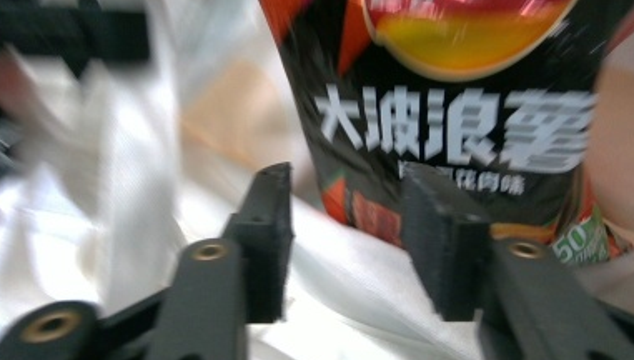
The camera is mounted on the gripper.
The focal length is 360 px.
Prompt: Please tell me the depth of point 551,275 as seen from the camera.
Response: About 62 mm

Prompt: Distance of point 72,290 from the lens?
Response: About 284 mm

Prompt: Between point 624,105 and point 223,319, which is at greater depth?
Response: Point 624,105

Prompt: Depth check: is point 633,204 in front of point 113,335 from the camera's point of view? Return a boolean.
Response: False

